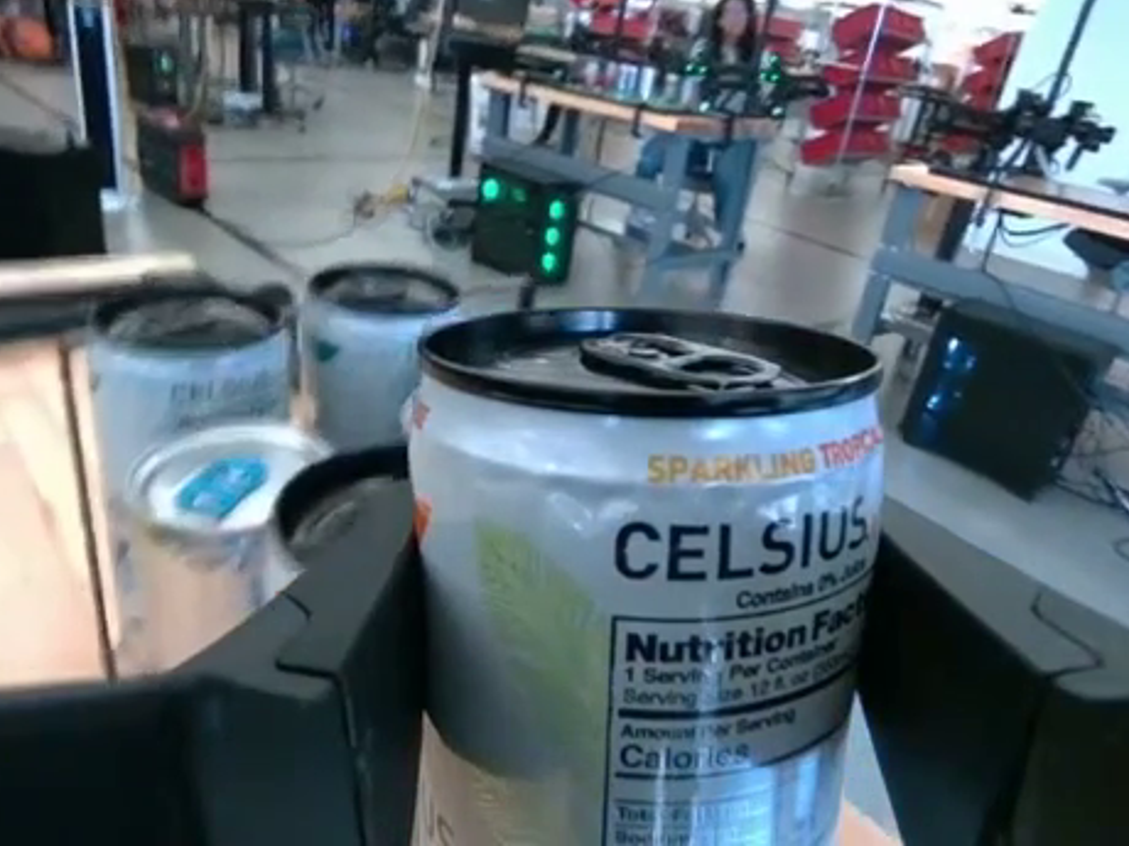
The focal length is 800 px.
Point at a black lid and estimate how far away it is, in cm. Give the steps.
Position in the image: (639, 364)
Endpoints: (423, 362), (877, 362)
Size in pixels = 877 − 423 = 454 px
True size ≈ 5.1 cm
Distance from the camera = focal length × true size / size in pixels = 800 × 5.1 / 454 = 9.0 cm
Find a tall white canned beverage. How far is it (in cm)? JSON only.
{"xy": [644, 445], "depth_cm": 7.4}
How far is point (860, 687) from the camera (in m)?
0.099
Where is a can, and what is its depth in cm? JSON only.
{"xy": [379, 302], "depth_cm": 28.1}
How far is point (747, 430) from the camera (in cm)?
7.5
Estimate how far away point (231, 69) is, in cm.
523.1
